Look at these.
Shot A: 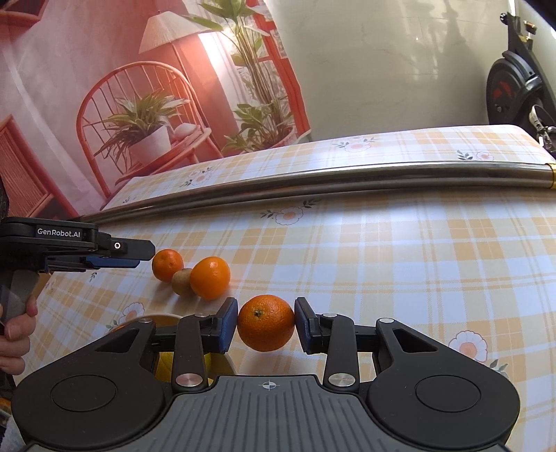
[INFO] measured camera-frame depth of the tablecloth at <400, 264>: 18.8 cm
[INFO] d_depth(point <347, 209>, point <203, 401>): 20.6 cm
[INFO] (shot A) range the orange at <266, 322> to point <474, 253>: 17.8 cm
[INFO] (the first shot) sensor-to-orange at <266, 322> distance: 12.7 cm
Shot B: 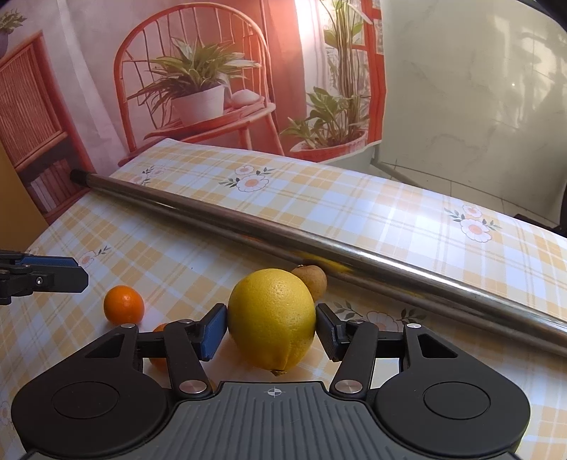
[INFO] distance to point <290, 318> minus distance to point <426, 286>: -3.4 cm
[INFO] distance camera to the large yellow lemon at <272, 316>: 12.1 cm
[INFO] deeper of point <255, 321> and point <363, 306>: point <363, 306>
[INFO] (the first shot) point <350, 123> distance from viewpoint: 118.5 cm
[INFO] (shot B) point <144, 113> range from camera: 53.4 cm
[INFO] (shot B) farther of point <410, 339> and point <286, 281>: point <286, 281>
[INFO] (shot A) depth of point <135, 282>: 29.5 cm
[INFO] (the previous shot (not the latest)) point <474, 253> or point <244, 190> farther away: point <244, 190>
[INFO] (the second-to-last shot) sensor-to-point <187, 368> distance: 6.0 cm
